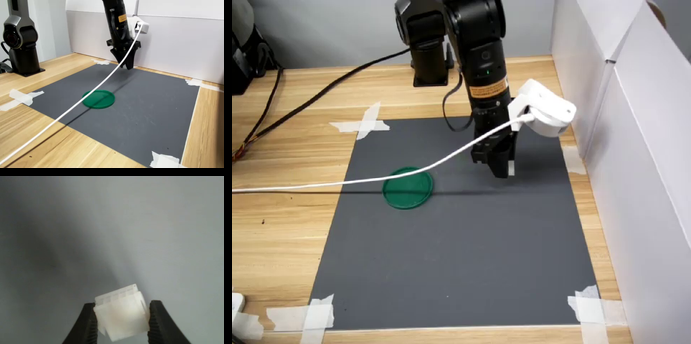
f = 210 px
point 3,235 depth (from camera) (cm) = 15
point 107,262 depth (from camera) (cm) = 17
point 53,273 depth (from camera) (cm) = 16
